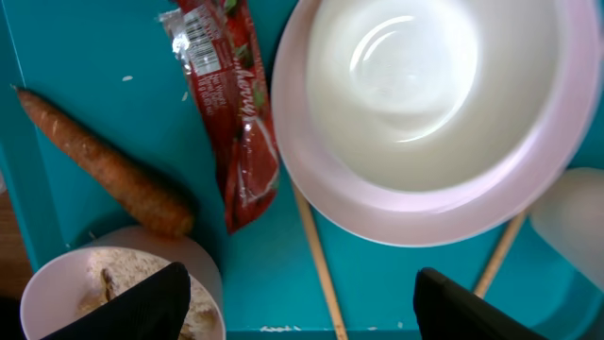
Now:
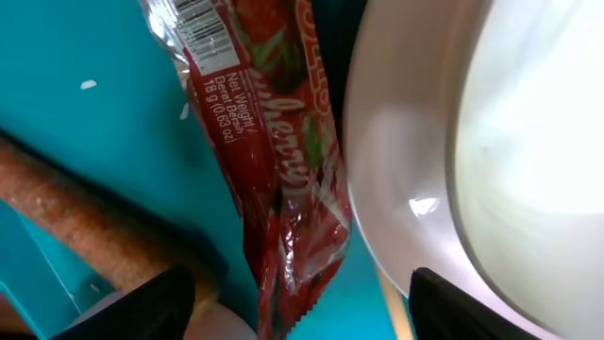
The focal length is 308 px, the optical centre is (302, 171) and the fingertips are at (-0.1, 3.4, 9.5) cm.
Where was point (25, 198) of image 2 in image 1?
[75, 144]
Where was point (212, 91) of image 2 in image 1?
[203, 84]
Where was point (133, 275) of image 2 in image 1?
[141, 197]
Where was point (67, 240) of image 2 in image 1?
[99, 173]
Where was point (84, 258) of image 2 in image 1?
[108, 186]
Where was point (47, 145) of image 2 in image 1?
[87, 117]
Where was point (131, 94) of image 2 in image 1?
[152, 86]
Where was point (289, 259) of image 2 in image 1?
[243, 175]
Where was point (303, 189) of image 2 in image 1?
[252, 117]
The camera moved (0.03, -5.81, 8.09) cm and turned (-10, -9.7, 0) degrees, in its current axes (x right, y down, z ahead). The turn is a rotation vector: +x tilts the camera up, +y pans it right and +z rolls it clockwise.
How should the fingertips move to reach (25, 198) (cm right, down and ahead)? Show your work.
Match in image 1: (75, 144)
Lens distortion: small
Corrected for the turn = (75, 144) rotated by (10, 9.7, 0) degrees = (142, 94)
Parallax in x = 142 - 25 = 117 px
Pixels from centre = 142 - 302 = -160 px
Depth = (focal length · move right - pixels from centre · move ahead) / parallax = (308 · 0.03 - (-160) · 8.09) / 117 = (9.24 - (-1294.4)) / 117 = 1303.64 / 117 = 11.1 cm
Right of the camera ≈ -10.2 cm
Down from the camera ≈ 1.0 cm
Offset = (right, down, depth) - fingertips = (-10.2, 1.0, 11.1) - (-0.1, 3.4, 9.5) = (-10.1, -2.4, 1.6) cm
Would closing now pinch that exact spot? no
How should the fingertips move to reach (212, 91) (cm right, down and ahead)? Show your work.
Match in image 1: (203, 84)
Lens distortion: small
Corrected for the turn = (203, 84) rotated by (10, 9.7, 0) degrees = (254, 27)
Parallax in y = 27 - 91 = -64 px
Pixels from centre = 27 - 171 = -144 px
Depth = (focal length · move down - pixels from centre · move ahead) / parallax = (308 · (-5.81) - (-144) · 8.09) / (-64) = (-1789.48 - (-1164.96)) / (-64) = -624.52 / (-64) = 9.8 cm
Right of the camera = (x - centre x) · depth / focal length = (212 - 302) · 9.8 / 308 = -2.9 cm
Down from the camera = (y - centre y) · depth / focal length = (91 - 171) · 9.8 / 308 = -2.5 cm
Offset = (right, down, depth) - fingertips = (-2.9, -2.5, 9.8) - (-0.1, 3.4, 9.5) = (-2.8, -5.9, 0.3) cm
Would closing now pinch that exact spot? no
